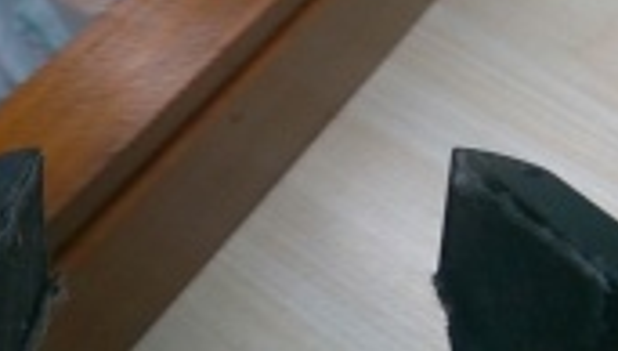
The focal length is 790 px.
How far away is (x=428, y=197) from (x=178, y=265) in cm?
6.4

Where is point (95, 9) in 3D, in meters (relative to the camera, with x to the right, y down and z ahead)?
(-0.041, -0.032, 0.148)

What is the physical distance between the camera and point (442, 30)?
0.220 m

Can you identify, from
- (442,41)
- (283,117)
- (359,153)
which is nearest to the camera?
(283,117)

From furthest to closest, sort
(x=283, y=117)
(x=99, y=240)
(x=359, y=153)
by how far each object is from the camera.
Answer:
1. (x=359, y=153)
2. (x=283, y=117)
3. (x=99, y=240)

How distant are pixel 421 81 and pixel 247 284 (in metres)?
0.073

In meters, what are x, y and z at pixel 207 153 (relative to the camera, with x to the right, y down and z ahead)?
(-0.019, -0.004, 0.142)

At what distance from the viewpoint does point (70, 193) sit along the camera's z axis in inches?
4.48

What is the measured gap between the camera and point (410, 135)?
201 mm

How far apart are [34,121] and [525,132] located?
12.7cm

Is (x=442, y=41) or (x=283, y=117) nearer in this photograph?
(x=283, y=117)

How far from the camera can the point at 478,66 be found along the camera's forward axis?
21.4cm

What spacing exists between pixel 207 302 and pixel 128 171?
0.189ft

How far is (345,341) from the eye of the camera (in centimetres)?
17.1

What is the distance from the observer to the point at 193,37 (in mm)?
130

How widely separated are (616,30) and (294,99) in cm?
10.3

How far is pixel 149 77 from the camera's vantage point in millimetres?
125

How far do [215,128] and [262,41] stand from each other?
1.8 centimetres

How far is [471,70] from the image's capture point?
21.3cm

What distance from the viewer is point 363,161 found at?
0.642 feet

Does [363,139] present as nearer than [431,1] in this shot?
Yes

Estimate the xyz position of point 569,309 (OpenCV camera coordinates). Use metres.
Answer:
(0.023, 0.012, 0.076)

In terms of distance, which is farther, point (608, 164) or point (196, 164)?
point (608, 164)
